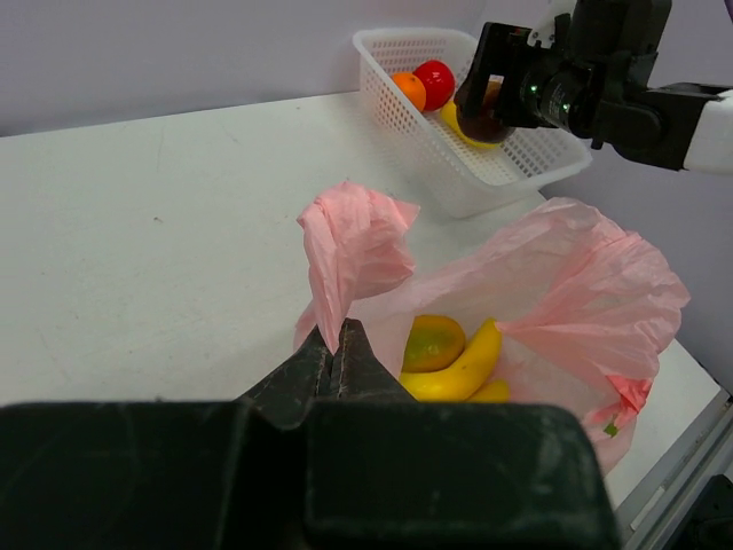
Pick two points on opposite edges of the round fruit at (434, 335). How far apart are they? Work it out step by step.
Physical span ≈ 5.4 cm
Opposite edges: (434, 315), (434, 370)
Span in pixels = 370 − 315 = 55 px
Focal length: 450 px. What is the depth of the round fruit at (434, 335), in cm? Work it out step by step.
Depth = focal length × physical span / span in pixels = 450 × 5.4 / 55 = 44.2 cm
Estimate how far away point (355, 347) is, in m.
0.116
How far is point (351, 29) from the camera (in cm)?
67.5
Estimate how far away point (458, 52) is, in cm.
79.9
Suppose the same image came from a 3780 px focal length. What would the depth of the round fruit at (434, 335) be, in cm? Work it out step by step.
Depth = focal length × physical span / span in pixels = 3780 × 5.4 / 55 = 371.1 cm
